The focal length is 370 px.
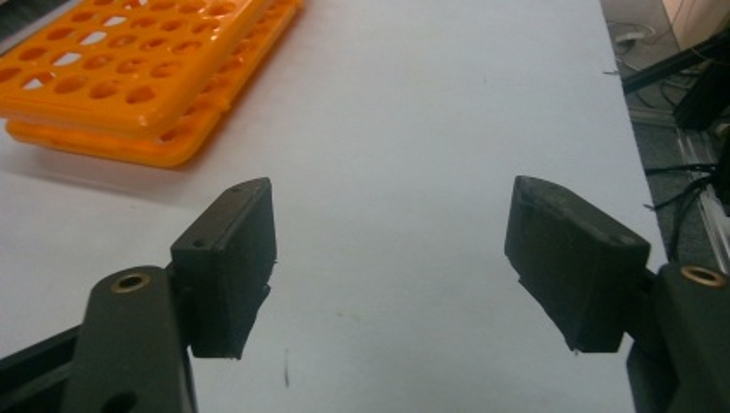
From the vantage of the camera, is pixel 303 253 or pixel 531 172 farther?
pixel 531 172

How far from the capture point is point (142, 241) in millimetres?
195

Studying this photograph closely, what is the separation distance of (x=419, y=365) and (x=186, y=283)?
11.0 cm

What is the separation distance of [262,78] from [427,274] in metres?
0.19

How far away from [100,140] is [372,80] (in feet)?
0.57

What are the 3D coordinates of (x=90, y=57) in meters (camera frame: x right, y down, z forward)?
(-0.159, -0.088, 0.216)

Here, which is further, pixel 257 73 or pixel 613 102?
pixel 257 73

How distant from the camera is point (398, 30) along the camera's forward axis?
1.017ft

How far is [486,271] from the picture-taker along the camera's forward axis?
6.94 inches

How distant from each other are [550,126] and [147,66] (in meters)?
0.24

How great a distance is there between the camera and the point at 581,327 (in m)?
0.08

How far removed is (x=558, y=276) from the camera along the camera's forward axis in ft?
0.28

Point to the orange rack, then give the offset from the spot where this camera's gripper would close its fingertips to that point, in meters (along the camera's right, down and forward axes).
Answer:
(136,73), offset (-0.134, -0.083, 0.092)

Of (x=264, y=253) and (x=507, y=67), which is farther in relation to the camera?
(x=507, y=67)

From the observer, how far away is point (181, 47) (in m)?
0.22

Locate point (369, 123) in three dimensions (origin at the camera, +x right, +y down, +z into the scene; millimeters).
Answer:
(4, -55, 242)

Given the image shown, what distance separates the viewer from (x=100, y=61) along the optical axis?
0.718 ft

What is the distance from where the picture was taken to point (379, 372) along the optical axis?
0.15 metres
